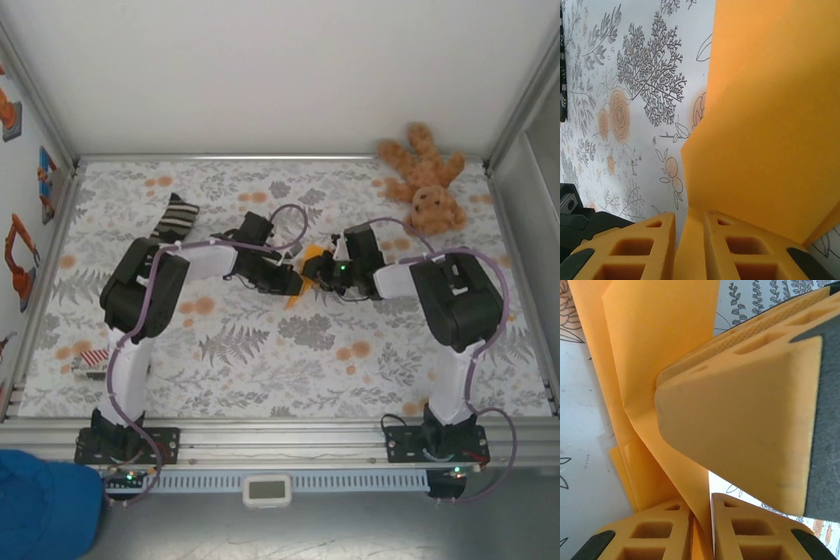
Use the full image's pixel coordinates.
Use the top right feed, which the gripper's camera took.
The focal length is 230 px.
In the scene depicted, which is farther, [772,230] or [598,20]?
[598,20]

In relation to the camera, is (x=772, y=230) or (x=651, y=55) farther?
(x=651, y=55)

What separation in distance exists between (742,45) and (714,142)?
34 millimetres

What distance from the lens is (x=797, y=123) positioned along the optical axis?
0.207ft

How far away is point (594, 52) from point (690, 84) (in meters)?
0.15

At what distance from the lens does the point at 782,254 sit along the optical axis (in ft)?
0.20

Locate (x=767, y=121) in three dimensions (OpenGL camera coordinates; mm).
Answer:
(20, 5, -68)

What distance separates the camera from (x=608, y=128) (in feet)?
0.66

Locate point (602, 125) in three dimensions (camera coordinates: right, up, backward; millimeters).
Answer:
(-91, 13, -211)

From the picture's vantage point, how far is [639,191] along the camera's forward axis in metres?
0.16

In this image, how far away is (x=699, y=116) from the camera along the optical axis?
103 millimetres

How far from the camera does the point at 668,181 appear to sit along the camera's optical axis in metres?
0.13

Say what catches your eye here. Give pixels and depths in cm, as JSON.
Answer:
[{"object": "paper", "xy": [781, 116], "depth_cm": 6.5}]

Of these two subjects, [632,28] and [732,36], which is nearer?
[732,36]

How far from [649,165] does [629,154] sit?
0.03 meters

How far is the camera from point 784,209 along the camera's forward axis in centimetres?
7.1

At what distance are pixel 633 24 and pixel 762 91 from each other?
0.11m

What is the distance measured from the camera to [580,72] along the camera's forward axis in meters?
0.25
